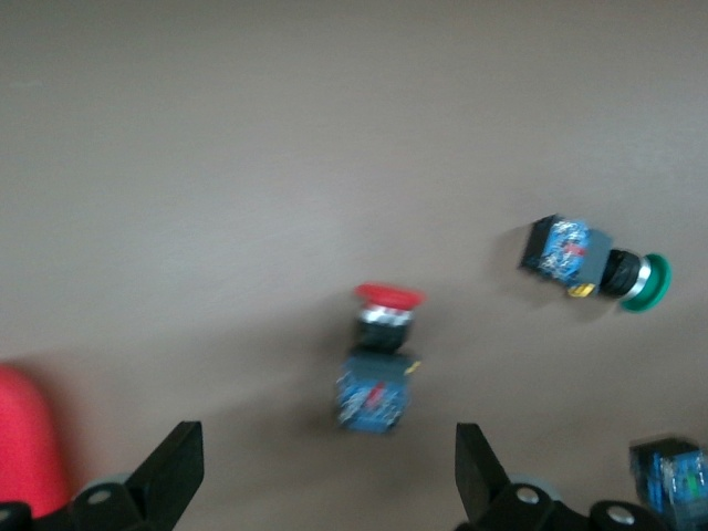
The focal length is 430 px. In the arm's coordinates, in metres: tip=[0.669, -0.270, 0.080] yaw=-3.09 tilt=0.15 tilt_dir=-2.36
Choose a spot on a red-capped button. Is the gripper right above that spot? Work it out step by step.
Red-capped button: at (387, 295)
Where the gripper would land: (322, 376)
Gap right in the image ~ 0.037 m
Gap up in the image ~ 0.048 m
Image right, in the arm's axes = (cos(yaw), sin(yaw)) = (cos(-3.09), sin(-3.09)) = (-0.999, -0.052)
Image up, in the arm's axes = (-sin(yaw), cos(yaw)) = (0.052, -0.999)
Move = gap right * image right + gap up * image up = 0.037 * (-0.999, -0.052) + 0.048 * (0.052, -0.999) = (-0.034, -0.050) m
Goal = tip + move = (0.669, -0.270) + (-0.034, -0.050) = (0.635, -0.320) m
Distance to move = sqrt((-0.034)**2 + (-0.050)**2) = 0.060 m
Lined up (within 0.02 m)? 0.060 >= 0.02, so no
